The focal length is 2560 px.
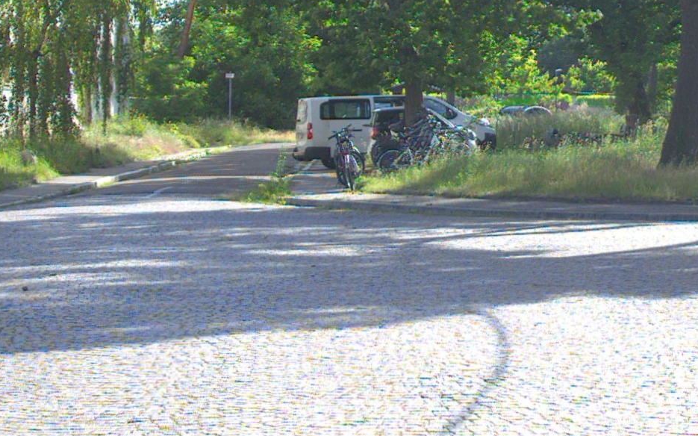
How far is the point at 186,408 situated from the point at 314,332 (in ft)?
12.7

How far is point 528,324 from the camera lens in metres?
17.5

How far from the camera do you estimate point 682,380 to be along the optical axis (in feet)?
46.5

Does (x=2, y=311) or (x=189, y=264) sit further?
(x=189, y=264)

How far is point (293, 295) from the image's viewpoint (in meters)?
20.1

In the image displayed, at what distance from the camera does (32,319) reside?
18.6 m

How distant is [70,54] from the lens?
6915 centimetres

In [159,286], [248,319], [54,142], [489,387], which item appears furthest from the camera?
[54,142]

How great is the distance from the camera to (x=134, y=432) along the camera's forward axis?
12005 mm

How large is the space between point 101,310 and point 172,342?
9.20ft

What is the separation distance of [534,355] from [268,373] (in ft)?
6.25

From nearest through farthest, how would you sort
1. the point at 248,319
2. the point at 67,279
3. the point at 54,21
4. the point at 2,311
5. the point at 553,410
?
the point at 553,410
the point at 248,319
the point at 2,311
the point at 67,279
the point at 54,21

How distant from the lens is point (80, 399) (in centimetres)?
1340

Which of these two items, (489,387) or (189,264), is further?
(189,264)

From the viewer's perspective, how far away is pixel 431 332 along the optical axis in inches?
665

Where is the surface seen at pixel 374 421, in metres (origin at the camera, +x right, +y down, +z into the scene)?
(0.12, 0.96, 12.23)

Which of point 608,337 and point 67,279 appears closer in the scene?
point 608,337

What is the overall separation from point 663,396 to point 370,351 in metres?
2.66

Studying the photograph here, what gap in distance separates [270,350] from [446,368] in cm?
153

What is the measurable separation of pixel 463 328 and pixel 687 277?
17.8 feet

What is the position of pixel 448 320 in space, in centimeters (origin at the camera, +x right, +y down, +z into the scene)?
(69, 71, 1785)

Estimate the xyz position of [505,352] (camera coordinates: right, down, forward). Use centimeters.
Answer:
(95, 81, 1552)

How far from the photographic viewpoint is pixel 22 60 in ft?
220
